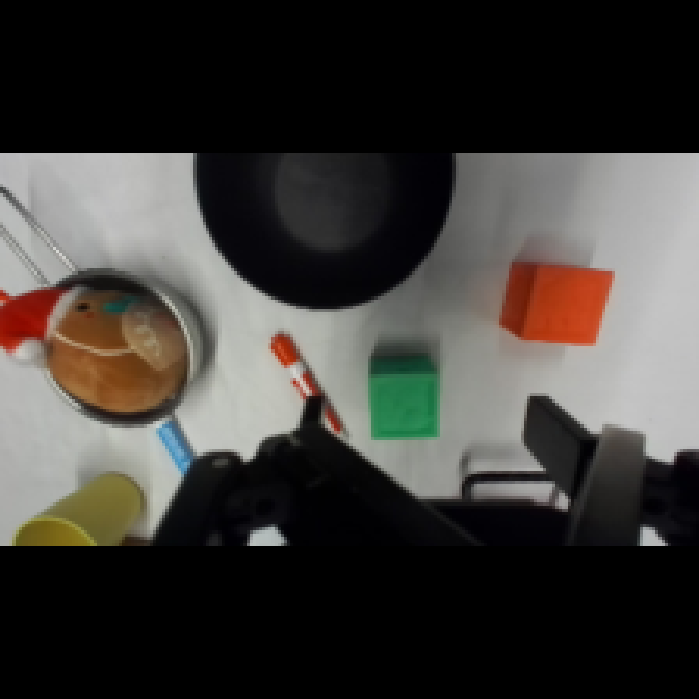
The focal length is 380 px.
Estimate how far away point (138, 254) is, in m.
0.331
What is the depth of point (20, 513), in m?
0.410
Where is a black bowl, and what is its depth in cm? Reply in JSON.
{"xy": [326, 219], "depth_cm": 31.3}
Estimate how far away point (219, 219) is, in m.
0.271
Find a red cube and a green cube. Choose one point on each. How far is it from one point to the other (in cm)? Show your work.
Red cube: pixel (557, 301), depth ≈ 27.1 cm
Green cube: pixel (404, 391), depth ≈ 29.6 cm
Gap in the image plane ≈ 12.6 cm
Depth gap = 29.6 - 27.1 = 2.5 cm
Total distance = √(gap in the image plane² + depth gap²) = √(12.6² + 2.5²) = 12.8 cm
